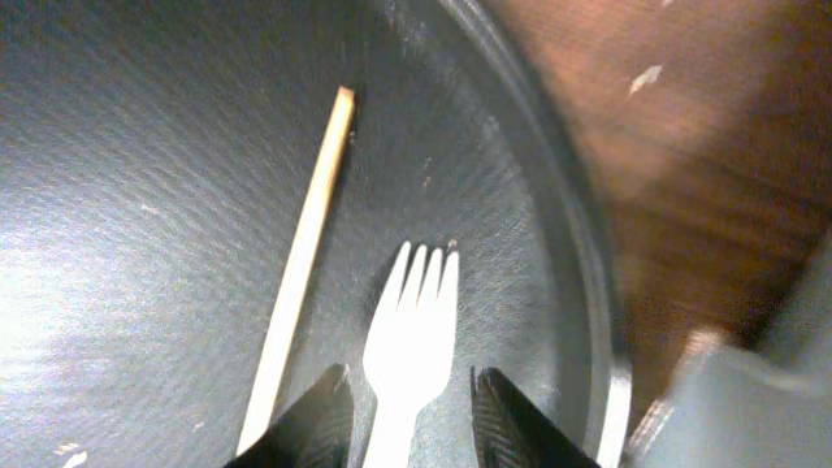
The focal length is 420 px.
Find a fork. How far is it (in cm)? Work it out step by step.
Location: (408, 350)
Edge pixels: (364, 351), (450, 365)
Size in pixels = √((450 − 364)² + (365 − 351)²) = 87 px
Real size ≈ 3.1 cm
Depth = focal length × real size ÷ size in pixels = 420 × 3.1 ÷ 87 = 15.0 cm
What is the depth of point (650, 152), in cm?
13.4
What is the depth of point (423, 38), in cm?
12.7
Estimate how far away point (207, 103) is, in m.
0.13
